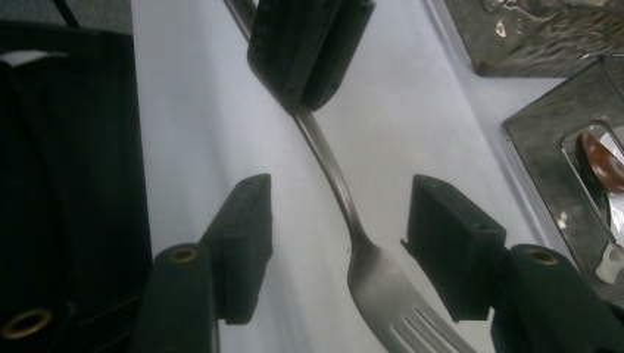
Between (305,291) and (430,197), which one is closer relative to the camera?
(430,197)

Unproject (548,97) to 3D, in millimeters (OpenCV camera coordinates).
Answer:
(166, -56, 223)

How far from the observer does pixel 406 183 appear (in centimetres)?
21.1

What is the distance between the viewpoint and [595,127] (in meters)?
0.20

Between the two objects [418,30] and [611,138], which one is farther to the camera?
[418,30]

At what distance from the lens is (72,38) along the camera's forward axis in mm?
300

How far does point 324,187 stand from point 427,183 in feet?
0.32

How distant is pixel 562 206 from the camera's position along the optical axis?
0.23 meters

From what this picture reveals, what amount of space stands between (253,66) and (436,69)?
0.21 m

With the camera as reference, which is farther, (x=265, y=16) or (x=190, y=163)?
(x=190, y=163)

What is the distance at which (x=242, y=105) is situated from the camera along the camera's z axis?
7.70 inches

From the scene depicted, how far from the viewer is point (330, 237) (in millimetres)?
180

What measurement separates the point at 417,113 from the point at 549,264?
0.19 metres

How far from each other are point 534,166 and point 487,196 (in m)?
0.05

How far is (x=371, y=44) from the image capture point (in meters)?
0.25

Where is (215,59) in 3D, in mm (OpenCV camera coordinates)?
(-61, -74, 202)

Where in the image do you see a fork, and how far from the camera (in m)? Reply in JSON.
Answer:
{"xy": [339, 183], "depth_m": 0.106}

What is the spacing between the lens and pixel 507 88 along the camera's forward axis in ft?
0.92
